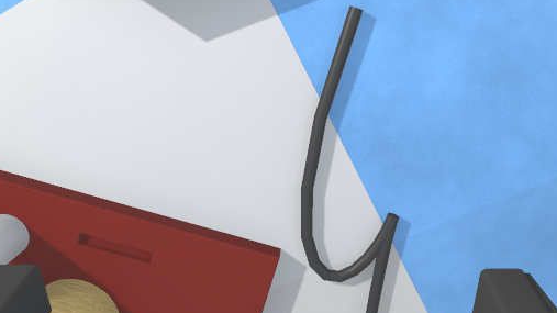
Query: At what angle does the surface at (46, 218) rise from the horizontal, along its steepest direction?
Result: roughly 0°
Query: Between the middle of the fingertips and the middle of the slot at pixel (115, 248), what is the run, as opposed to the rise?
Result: roughly 4.3 inches
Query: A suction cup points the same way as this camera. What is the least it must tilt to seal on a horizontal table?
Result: roughly 16°
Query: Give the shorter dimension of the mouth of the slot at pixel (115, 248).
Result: roughly 0.3 inches
